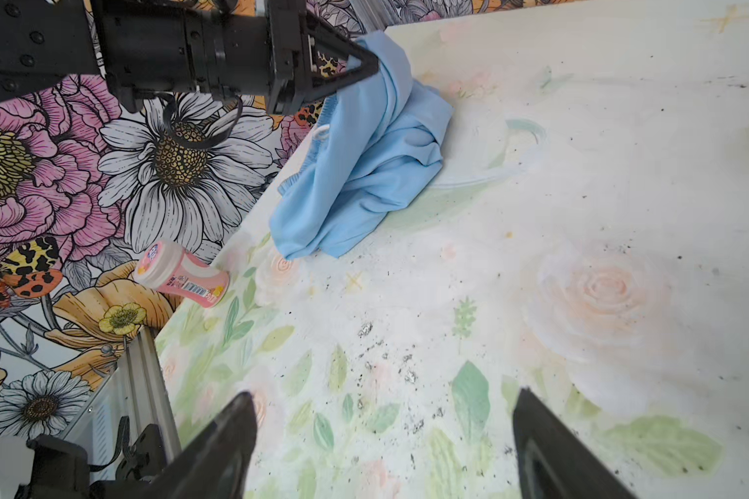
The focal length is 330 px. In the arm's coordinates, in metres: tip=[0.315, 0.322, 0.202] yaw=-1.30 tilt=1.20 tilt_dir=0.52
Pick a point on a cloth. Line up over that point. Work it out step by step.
Cloth: pixel (374, 156)
Spot straight below the gripper: (529, 454)
Gap right in the image: about -0.088 m
Gap up in the image: about 0.264 m
Image right, in the arm's axes = (cos(yaw), sin(yaw)) = (cos(-1.30), sin(-1.30)) = (0.267, -0.964)
Image up, in the arm's axes = (-sin(yaw), cos(yaw)) = (0.964, 0.267)
Move = gap right * image right + gap up * image up = -0.088 * (0.267, -0.964) + 0.264 * (0.964, 0.267) = (0.231, 0.155) m
New position = tip + move = (0.315, 0.322) + (0.231, 0.155) = (0.546, 0.477) m
Length of the move = sqrt(0.231^2 + 0.155^2) = 0.278 m
Already lined up (within 0.02 m)? 0.278 >= 0.02, so no
